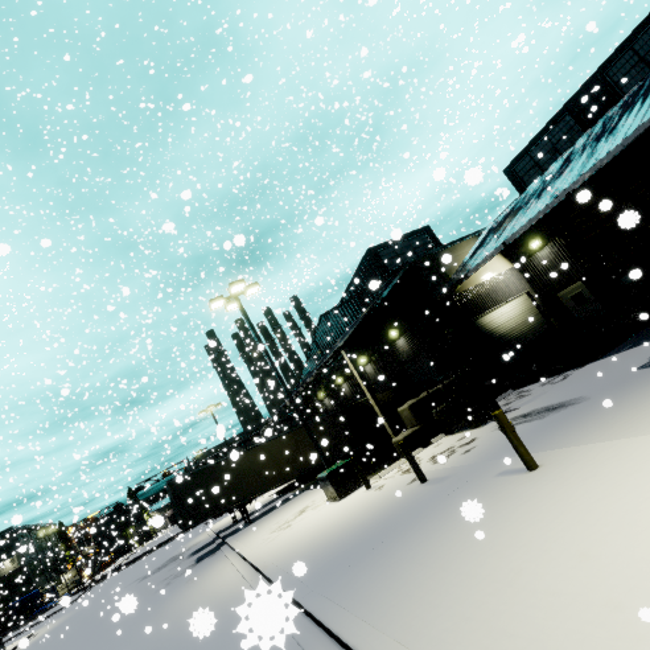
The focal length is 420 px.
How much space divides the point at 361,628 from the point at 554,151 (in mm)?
25835

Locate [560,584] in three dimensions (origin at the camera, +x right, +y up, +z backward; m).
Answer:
(2.30, -2.57, -4.19)

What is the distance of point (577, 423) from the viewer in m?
9.83

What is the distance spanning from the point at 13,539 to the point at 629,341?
301 ft

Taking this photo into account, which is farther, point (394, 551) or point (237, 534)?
point (237, 534)

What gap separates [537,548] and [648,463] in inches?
81.4

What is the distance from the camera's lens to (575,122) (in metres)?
22.8

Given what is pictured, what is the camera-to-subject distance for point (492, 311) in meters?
23.4

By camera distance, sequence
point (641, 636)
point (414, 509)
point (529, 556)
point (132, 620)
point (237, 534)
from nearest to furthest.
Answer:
point (641, 636)
point (529, 556)
point (414, 509)
point (132, 620)
point (237, 534)

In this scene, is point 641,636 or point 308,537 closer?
point 641,636

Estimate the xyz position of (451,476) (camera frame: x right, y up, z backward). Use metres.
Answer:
(3.05, -3.75, -10.43)

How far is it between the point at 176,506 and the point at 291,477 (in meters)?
6.62

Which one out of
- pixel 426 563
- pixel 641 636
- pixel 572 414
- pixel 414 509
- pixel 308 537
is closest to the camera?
pixel 641 636

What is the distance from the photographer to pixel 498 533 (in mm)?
6020

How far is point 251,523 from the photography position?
2279cm

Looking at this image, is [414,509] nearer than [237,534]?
Yes

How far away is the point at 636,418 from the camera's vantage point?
8.25m

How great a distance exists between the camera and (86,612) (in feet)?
87.3

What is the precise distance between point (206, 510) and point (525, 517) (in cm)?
2013

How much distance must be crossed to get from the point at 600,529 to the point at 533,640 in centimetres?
178

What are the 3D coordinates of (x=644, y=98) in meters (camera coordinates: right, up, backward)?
(10.19, 7.21, -15.05)

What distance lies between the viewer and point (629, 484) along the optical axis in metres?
5.53

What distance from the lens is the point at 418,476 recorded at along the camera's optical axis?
11.2m
